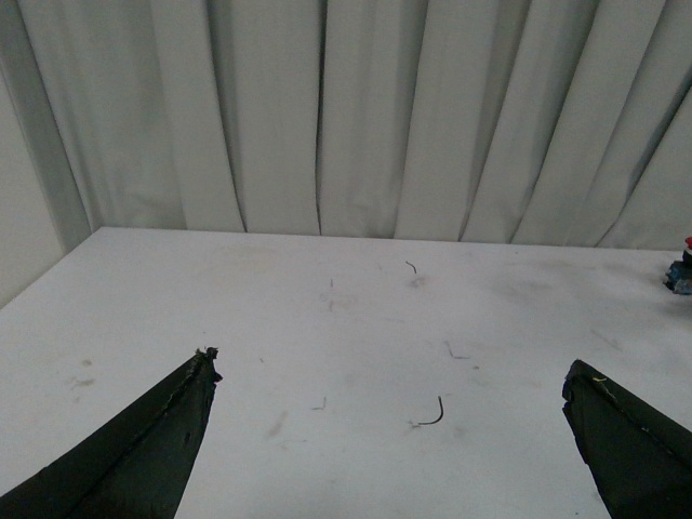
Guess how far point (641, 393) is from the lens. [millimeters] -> 449 mm
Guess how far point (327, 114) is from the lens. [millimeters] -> 587 mm
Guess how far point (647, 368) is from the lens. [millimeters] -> 480 mm
